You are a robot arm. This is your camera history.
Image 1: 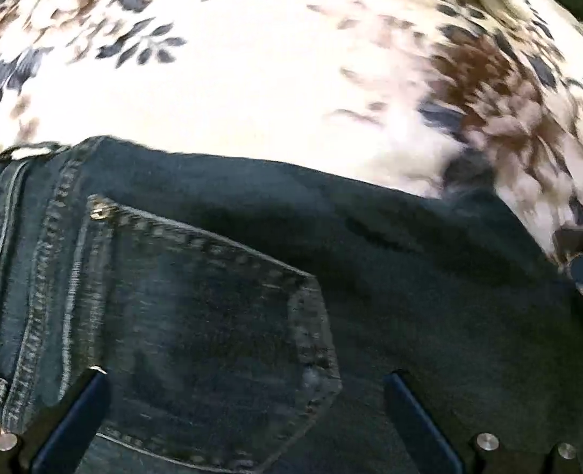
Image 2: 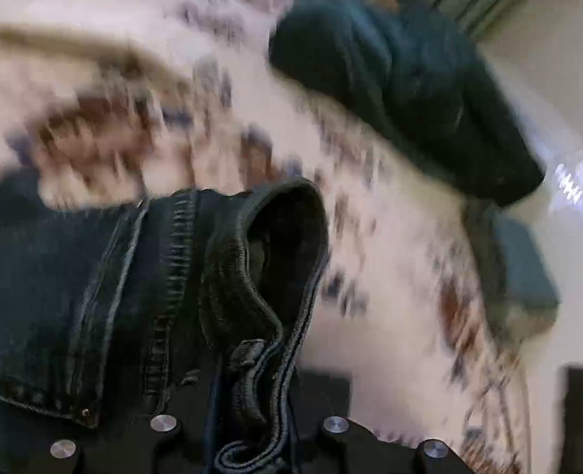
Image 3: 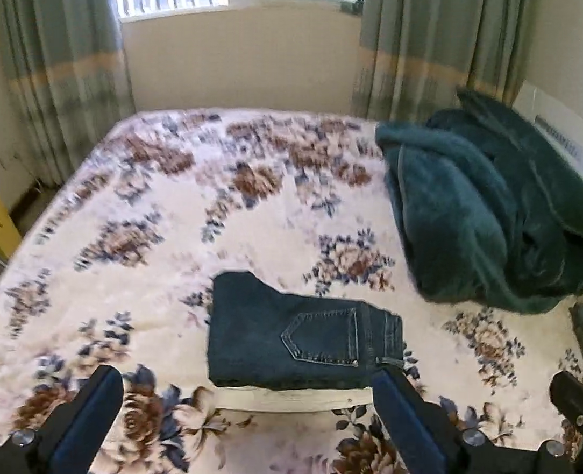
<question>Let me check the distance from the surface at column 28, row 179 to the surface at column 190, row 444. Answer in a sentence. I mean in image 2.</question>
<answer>A string stretched from the surface at column 28, row 179 to the surface at column 190, row 444 would measure 301 millimetres.</answer>
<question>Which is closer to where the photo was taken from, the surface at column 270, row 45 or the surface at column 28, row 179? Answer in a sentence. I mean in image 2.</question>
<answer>Comparing the surface at column 270, row 45 with the surface at column 28, row 179, the nearer to the camera is the surface at column 28, row 179.</answer>
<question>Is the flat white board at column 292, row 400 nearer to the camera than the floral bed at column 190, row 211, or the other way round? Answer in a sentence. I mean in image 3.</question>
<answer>Between the floral bed at column 190, row 211 and the flat white board at column 292, row 400, the one that comes first in depth is the flat white board.</answer>
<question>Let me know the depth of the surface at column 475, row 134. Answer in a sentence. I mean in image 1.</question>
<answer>The camera's distance to the surface at column 475, row 134 comes out to 203 millimetres.</answer>
